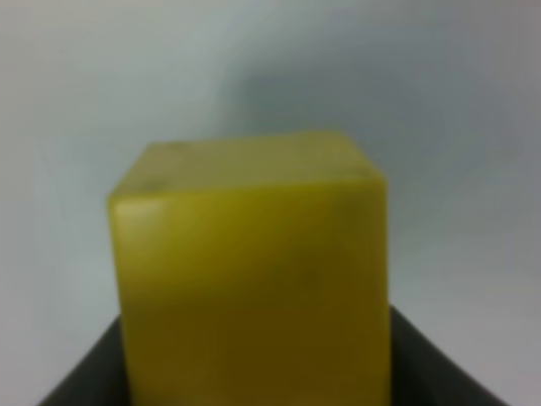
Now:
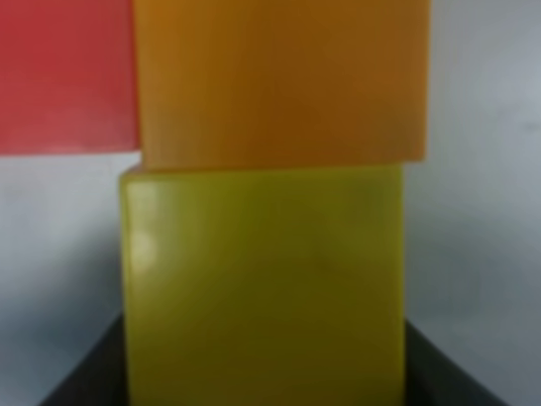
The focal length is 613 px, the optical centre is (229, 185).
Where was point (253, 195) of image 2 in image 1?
out of view
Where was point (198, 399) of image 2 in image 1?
out of view
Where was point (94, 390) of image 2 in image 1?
on the gripper
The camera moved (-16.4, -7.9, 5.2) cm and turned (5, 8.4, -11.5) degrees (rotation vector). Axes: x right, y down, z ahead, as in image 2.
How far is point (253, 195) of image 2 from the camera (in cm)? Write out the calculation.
In image 1: out of view, so can't triangulate
Depth by eye ≈ 8.3 cm
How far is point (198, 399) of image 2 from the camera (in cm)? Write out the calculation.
In image 1: out of view, so can't triangulate
Depth by eye ≈ 8.9 cm
